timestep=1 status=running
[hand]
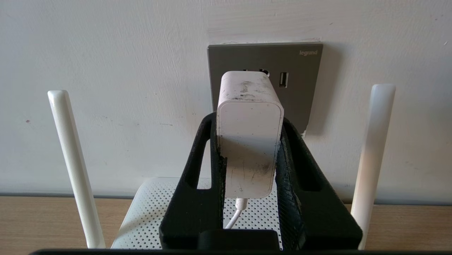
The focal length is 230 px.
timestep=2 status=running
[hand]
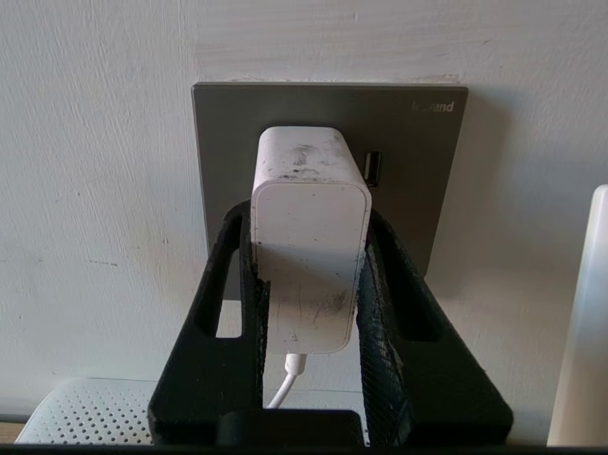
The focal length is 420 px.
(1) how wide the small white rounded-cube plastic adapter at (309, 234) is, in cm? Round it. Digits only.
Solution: 3
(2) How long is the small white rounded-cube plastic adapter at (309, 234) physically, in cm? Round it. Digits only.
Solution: 7
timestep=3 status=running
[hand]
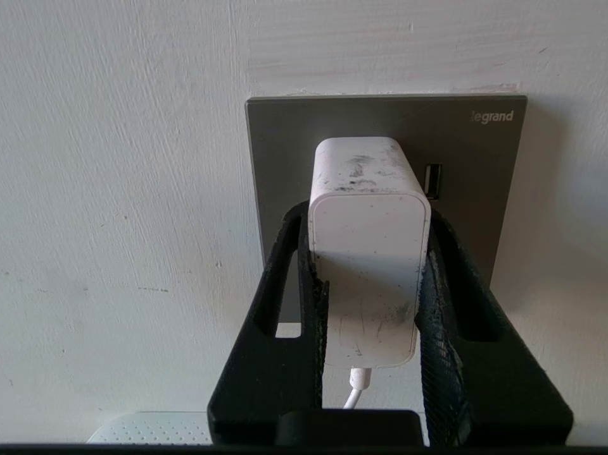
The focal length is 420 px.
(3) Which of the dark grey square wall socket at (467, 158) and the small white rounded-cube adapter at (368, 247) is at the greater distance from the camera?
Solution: dark grey square wall socket
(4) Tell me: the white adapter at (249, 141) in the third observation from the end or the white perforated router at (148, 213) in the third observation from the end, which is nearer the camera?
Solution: white adapter
